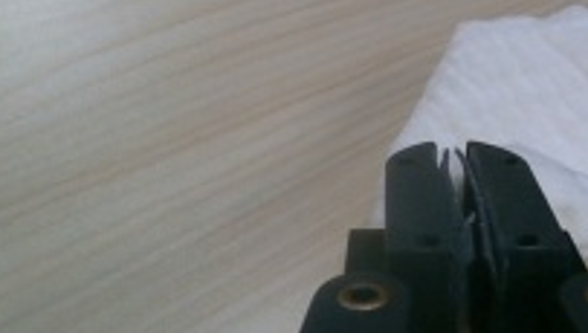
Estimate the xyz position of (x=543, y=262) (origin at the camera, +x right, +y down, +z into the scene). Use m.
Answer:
(0.030, 0.012, 0.073)

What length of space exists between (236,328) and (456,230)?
0.094 meters

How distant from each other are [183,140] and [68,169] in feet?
0.108

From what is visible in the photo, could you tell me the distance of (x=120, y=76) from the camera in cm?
21.1

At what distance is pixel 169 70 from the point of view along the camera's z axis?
0.712 ft

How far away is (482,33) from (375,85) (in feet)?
0.143

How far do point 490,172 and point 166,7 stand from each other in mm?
172

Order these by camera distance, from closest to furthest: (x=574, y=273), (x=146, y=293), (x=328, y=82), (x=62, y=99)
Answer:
(x=574, y=273)
(x=146, y=293)
(x=62, y=99)
(x=328, y=82)

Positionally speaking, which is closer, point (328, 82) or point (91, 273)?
point (91, 273)

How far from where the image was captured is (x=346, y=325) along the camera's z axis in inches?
2.63

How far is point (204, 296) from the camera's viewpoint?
0.168 meters

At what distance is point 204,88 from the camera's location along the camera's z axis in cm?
21.4

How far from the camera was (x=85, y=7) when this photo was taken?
0.229 m

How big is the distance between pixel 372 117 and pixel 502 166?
0.414ft

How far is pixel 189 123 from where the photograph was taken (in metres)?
0.204

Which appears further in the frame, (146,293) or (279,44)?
(279,44)

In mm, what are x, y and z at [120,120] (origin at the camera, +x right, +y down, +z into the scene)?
(-51, -14, 200)

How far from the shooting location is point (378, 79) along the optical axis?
23.4 cm

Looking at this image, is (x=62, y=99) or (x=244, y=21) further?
(x=244, y=21)

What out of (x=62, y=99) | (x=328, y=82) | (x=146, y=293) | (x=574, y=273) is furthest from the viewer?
(x=328, y=82)

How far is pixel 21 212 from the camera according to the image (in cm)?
17.5

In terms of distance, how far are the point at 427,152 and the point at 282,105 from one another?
0.377 feet

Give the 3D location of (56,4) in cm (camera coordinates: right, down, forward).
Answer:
(-7.9, -5.5, 22.7)
